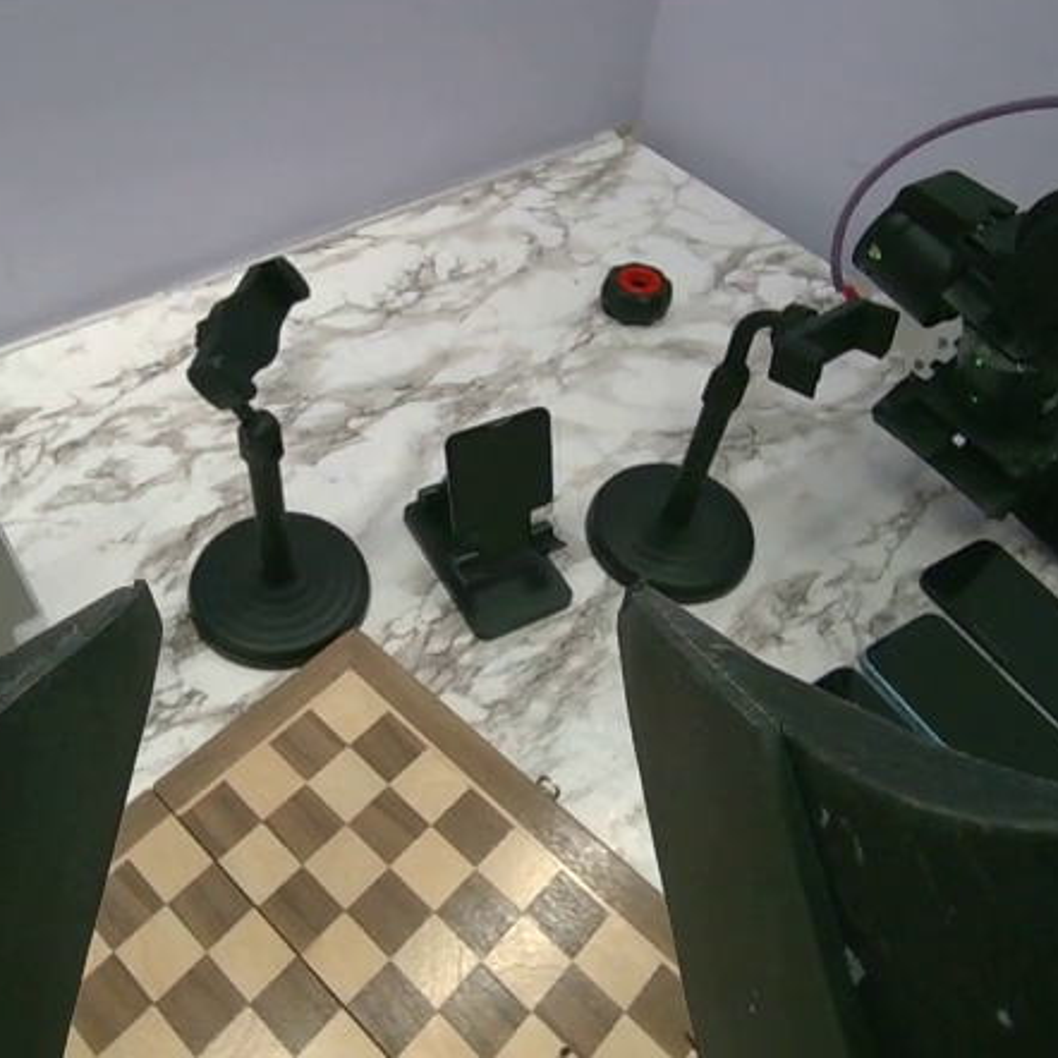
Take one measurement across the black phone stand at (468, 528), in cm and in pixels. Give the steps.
Actual size ≈ 9.0 cm
Endpoints: (412, 535), (545, 519)
Apparent size = √((545 - 412)² + (535 - 519)²) = 134 px
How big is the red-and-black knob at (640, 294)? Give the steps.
Actual size ≈ 5.7 cm
Endpoints: (602, 294), (671, 294)
Apparent size = 671 - 602 = 69 px
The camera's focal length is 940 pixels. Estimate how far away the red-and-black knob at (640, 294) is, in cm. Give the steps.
Distance from the camera = focal length × actual size / apparent size = 940 × 5.7 / 69 = 77.7 cm
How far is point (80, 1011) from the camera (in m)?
0.412
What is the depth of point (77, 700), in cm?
11.6
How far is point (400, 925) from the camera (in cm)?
44.3
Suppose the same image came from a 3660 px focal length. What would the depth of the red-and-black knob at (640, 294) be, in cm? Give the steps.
Distance from the camera = focal length × actual size / apparent size = 3660 × 5.7 / 69 = 302.3 cm
